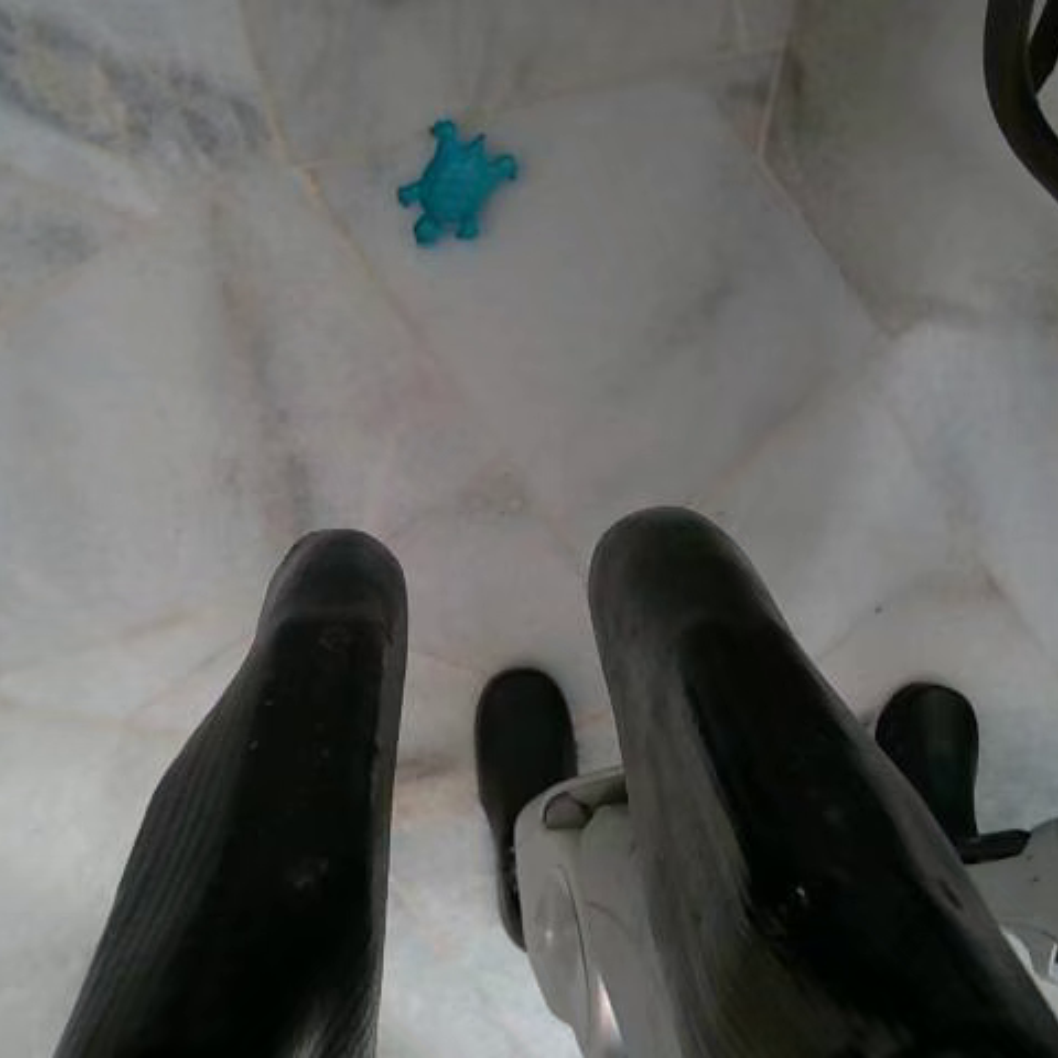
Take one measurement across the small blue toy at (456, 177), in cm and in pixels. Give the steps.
Real size: about 9.0 cm
Edges: (416, 238), (483, 137)
Size in pixels = sqrt((483 - 416)^2 + (238 - 137)^2) = 121 px
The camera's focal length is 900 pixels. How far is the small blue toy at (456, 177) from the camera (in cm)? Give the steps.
Depth = focal length * real size / size in pixels = 900 * 9.0 / 121 = 66.9 cm
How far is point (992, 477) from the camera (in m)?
0.669
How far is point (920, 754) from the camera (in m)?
0.629
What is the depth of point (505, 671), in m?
0.658
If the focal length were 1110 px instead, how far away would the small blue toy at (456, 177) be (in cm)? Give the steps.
Depth = focal length * real size / size in pixels = 1110 * 9.0 / 121 = 82.6 cm
